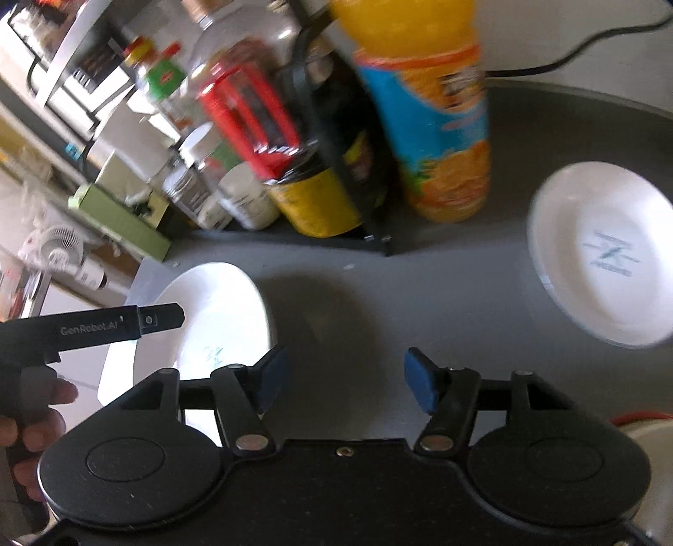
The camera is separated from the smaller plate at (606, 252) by 21.3 centimetres.
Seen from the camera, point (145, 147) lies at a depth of 30.2 centimetres.
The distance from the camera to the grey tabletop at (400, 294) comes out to 28.1 centimetres.
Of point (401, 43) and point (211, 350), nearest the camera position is point (401, 43).
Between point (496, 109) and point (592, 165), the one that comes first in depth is point (592, 165).
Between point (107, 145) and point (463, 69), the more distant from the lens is point (107, 145).
